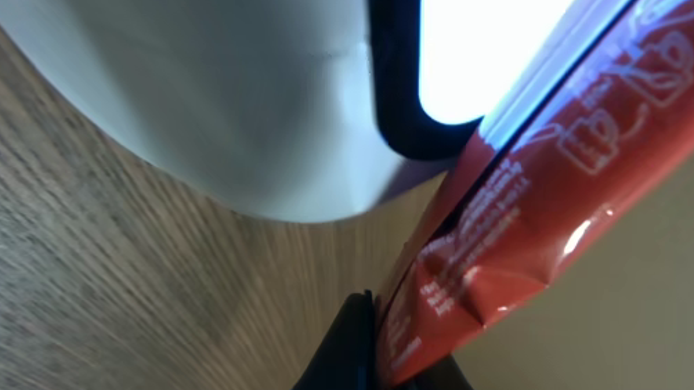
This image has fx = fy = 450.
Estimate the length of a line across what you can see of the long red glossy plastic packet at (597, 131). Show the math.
True size: about 1.9 cm
Edge pixels: (537, 65), (648, 188)
Apparent size = sqrt((648 - 537)^2 + (188 - 65)^2) = 166 px
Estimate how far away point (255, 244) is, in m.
0.162
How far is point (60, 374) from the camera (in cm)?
12.1
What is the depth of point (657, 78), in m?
0.045
